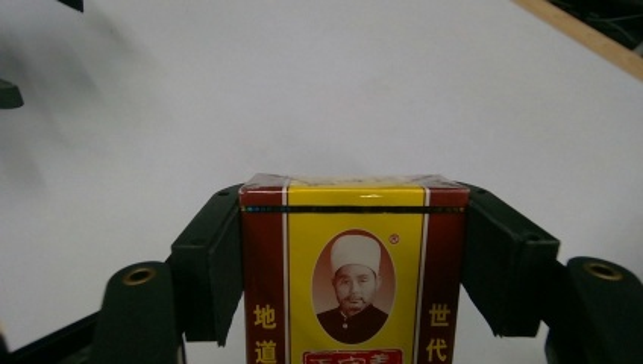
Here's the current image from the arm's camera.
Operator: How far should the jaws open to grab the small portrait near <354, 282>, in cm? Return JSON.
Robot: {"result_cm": 1.9}
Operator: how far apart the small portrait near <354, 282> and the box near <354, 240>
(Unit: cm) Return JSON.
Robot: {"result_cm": 1.1}
